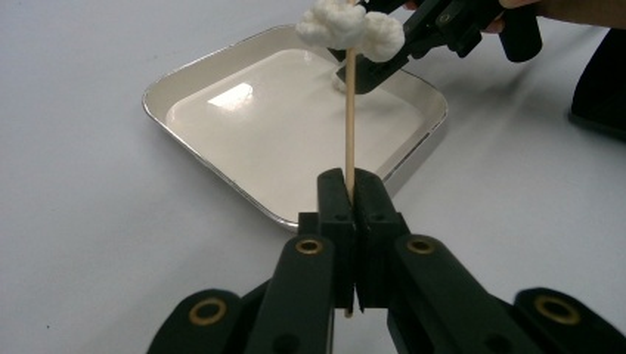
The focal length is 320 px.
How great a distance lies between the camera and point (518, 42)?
22.4cm

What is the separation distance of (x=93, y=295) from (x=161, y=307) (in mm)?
29

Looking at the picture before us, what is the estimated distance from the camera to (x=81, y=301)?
0.131m

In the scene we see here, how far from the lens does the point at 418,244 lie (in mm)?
71

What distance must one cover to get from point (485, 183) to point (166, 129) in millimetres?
185

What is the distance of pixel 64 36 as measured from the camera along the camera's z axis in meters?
0.255

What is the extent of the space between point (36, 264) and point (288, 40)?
21.8 cm

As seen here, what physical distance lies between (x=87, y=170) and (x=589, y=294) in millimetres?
262

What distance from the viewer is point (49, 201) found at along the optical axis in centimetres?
16.0

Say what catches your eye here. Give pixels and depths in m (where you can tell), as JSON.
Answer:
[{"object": "shallow white tray", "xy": [183, 74], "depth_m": 0.209}, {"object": "thin wooden stick", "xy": [350, 111]}]

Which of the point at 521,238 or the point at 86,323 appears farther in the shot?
the point at 521,238

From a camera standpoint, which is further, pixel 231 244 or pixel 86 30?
pixel 86 30

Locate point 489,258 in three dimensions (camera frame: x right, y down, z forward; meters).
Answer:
(0.088, 0.041, 0.159)

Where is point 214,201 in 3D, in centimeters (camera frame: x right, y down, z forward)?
(-5.1, 1.3, 16.7)

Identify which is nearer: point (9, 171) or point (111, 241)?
point (111, 241)

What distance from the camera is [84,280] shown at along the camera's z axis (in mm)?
136

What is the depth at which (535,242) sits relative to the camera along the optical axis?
0.548 feet

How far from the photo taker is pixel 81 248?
145 mm
